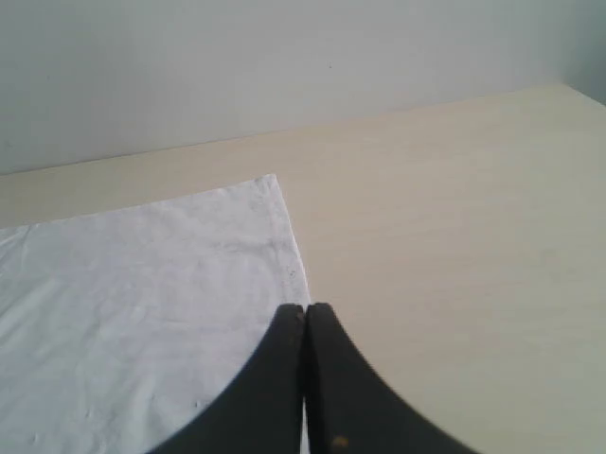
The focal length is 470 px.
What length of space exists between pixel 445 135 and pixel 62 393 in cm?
49.3

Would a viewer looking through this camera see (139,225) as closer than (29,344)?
No

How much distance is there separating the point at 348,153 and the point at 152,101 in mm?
279

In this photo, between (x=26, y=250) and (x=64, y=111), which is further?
(x=64, y=111)

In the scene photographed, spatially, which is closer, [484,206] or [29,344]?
[29,344]

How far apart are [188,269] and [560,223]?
33.8 cm

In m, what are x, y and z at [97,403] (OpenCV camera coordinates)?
(-0.139, 0.132, 0.322)

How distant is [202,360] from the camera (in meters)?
0.339

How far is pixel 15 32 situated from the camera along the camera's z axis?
57.6cm

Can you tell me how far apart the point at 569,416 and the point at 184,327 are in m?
0.268

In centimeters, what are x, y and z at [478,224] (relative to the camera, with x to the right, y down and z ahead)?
(16.4, 1.4, 43.4)

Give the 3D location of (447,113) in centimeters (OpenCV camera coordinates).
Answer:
(20.2, -13.3, 64.8)

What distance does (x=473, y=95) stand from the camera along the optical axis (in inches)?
26.55

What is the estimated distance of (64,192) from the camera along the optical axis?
610mm

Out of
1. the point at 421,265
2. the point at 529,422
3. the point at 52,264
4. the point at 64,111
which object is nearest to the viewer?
the point at 529,422

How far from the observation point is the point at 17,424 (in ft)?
1.015

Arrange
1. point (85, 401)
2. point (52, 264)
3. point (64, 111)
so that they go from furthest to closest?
point (64, 111) → point (52, 264) → point (85, 401)

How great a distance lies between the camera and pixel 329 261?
1.365ft

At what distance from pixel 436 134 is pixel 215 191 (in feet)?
0.946

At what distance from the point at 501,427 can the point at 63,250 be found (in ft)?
1.417

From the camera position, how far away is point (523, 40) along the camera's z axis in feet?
2.068

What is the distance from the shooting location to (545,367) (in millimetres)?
302

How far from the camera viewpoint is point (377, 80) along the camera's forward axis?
64.7 centimetres
